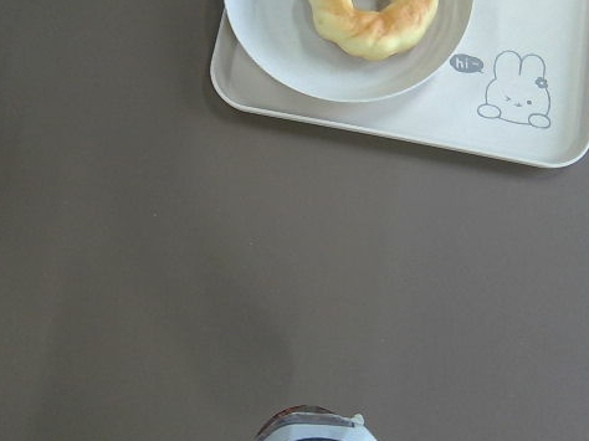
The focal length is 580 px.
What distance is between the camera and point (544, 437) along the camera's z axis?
1.404 feet

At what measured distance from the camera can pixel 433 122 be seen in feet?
1.532

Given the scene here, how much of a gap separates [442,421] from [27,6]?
18.24 inches

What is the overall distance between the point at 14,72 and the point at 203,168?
17.3cm

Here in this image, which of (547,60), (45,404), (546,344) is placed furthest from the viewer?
(547,60)

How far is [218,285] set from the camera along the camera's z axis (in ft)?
1.432

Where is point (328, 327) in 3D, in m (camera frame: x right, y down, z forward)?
(0.026, 0.080, 0.435)

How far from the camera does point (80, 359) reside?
42.1cm

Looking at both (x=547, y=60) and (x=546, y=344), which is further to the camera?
(x=547, y=60)

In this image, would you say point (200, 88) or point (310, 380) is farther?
point (200, 88)

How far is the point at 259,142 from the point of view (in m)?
0.459

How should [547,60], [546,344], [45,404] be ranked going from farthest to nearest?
[547,60]
[546,344]
[45,404]

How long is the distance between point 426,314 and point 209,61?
265mm

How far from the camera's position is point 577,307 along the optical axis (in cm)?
44.7

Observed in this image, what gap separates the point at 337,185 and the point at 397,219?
53 millimetres

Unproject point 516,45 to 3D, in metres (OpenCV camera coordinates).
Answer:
(0.184, -0.145, 0.484)

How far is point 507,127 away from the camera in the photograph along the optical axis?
47.0 cm

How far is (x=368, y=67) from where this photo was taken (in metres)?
0.469

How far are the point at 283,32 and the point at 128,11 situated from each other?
13.0 centimetres

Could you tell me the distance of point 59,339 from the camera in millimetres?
423

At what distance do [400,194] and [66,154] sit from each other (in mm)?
264

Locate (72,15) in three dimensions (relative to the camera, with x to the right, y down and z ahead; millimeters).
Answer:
(-183, -169, 471)
